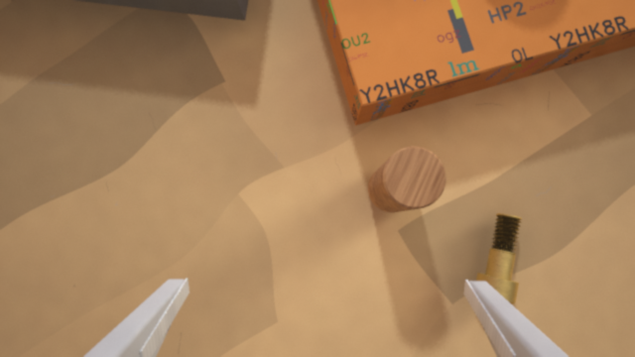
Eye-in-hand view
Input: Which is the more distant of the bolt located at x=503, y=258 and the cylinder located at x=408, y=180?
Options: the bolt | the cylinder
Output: the bolt
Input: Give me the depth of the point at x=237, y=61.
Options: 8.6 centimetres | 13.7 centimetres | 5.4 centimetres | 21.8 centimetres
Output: 21.8 centimetres
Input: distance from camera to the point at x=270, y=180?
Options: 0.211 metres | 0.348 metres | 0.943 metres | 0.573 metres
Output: 0.211 metres
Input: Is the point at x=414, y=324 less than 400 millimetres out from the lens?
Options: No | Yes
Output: Yes
